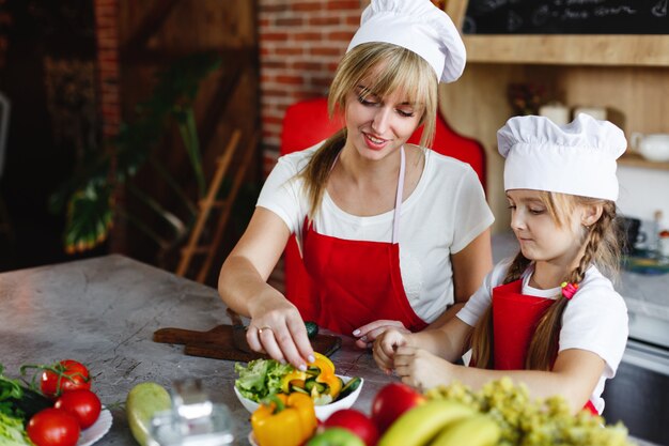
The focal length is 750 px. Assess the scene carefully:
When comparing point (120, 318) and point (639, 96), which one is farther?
point (639, 96)

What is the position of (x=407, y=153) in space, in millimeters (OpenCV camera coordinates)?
(211, -200, 2168)

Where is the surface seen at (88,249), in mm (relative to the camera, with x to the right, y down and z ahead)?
(-2145, 233, 6551)

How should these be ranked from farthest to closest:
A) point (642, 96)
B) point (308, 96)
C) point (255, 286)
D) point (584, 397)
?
point (308, 96)
point (642, 96)
point (255, 286)
point (584, 397)

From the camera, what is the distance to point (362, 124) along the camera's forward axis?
1899 mm

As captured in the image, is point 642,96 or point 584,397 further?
point 642,96

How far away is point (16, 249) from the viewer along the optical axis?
259 inches

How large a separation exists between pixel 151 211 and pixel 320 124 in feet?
10.7

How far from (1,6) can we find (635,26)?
6.37m

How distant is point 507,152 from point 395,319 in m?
0.59

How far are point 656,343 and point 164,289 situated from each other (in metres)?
1.67

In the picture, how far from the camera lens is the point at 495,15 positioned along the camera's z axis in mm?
3057

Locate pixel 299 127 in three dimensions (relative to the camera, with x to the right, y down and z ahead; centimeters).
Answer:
(-13, -35, 276)

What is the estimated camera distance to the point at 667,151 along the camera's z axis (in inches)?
116

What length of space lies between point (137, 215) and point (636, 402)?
4108 mm

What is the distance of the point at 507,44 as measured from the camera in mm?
2994

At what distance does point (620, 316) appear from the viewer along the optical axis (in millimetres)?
1530

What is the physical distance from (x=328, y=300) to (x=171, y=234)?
3.56m

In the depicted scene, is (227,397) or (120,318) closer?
(227,397)

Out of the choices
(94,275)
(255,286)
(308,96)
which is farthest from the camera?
(308,96)

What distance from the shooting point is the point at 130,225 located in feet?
19.1

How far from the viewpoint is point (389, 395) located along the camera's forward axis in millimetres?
1066

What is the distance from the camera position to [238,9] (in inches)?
181
